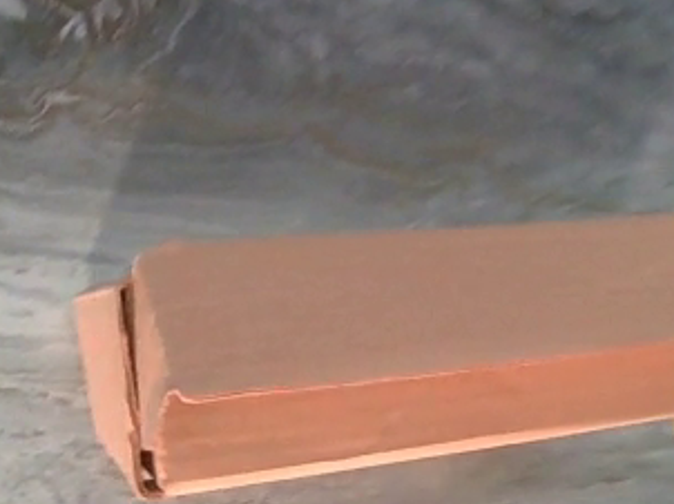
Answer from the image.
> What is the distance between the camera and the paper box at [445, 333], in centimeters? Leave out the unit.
15.9
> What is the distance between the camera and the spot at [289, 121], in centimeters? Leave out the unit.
28.6
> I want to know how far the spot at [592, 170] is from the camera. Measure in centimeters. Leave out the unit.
32.4
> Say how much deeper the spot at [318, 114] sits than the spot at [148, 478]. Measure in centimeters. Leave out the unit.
12.9
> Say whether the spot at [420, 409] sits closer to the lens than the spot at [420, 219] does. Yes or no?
yes
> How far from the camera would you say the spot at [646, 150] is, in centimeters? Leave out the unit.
33.4
